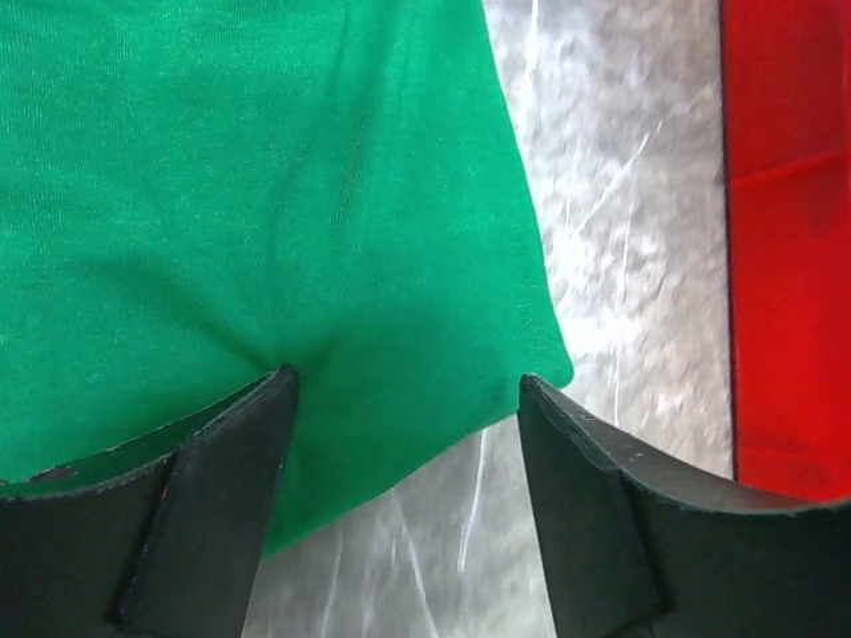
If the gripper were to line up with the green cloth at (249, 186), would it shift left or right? left
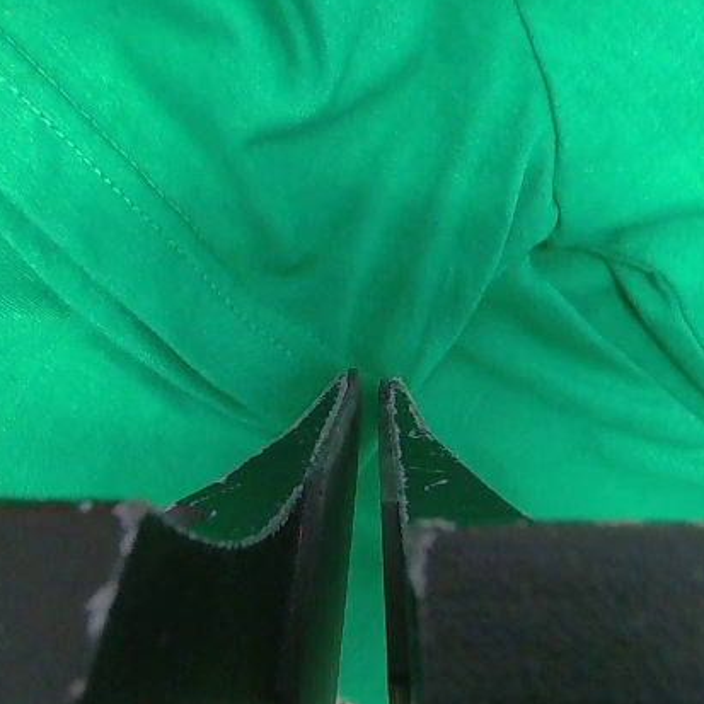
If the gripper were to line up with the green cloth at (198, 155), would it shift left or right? left
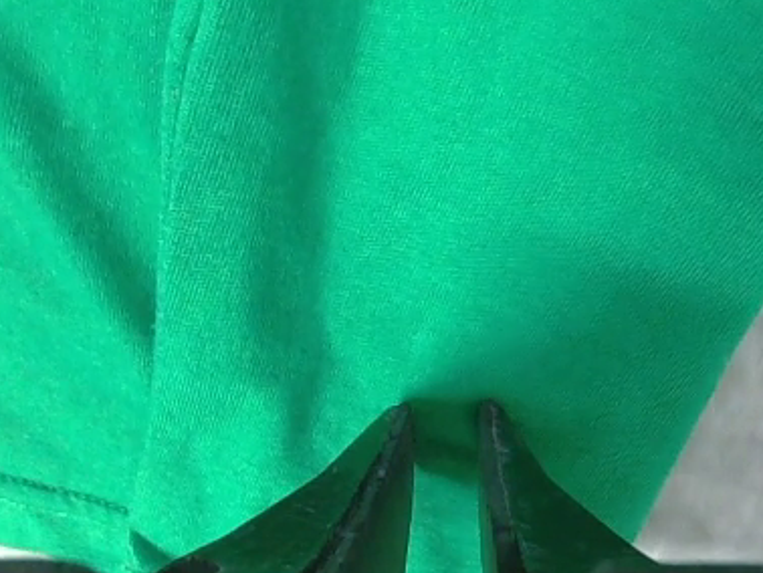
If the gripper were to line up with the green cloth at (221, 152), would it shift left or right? left
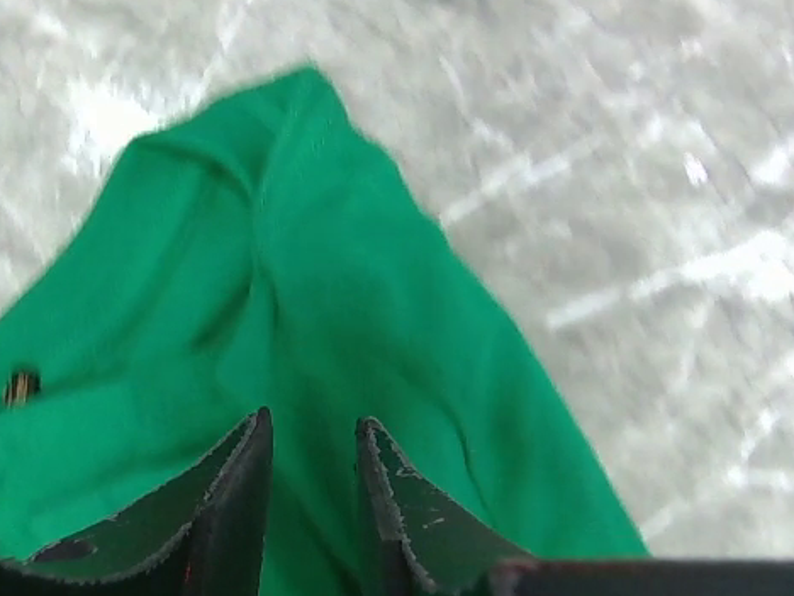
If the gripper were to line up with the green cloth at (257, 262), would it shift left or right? left
